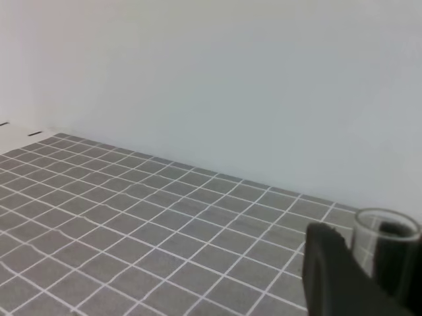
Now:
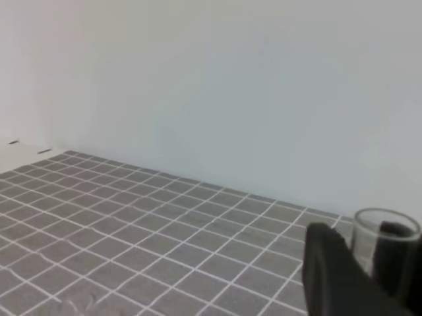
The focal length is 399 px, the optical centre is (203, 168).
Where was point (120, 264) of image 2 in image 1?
[113, 256]
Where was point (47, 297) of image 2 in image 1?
[39, 291]
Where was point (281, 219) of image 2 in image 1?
[275, 206]
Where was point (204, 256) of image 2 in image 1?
[197, 246]
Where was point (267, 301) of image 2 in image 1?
[260, 294]
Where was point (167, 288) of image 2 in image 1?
[160, 280]
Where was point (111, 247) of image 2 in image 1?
[103, 237]
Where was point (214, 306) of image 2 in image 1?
[207, 300]
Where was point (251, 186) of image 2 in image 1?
[245, 172]
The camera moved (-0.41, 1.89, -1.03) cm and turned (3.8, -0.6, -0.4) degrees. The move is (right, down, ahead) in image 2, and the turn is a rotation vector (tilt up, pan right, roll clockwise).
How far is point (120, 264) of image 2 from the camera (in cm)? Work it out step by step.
Same point in image 1: (113, 256)
Lens distortion: small
Corrected for the turn = (113, 256) rotated by (-3.8, 0.6, 0.4) degrees = (115, 283)
Parallax in y = 283 − 264 = 19 px
Pixels from centre = 283 − 168 = 115 px
Depth = (focal length × move down − pixels from centre × move ahead) / parallax = (399 × 1.89 − 115 × (-1.03)) / 19 = (754.11 − (-118.45)) / 19 = 872.56 / 19 = 45.9 cm
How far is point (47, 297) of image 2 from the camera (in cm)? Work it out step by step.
Same point in image 1: (39, 291)
Lens distortion: small
Corrected for the turn = (39, 291) rotated by (-3.8, 0.6, 0.4) degrees = (39, 319)
Parallax in y = 319 − 297 = 22 px
Pixels from centre = 319 − 168 = 151 px
Depth = (focal length × move down − pixels from centre × move ahead) / parallax = (399 × 1.89 − 151 × (-1.03)) / 22 = (754.11 − (-155.53)) / 22 = 909.64 / 22 = 41.3 cm
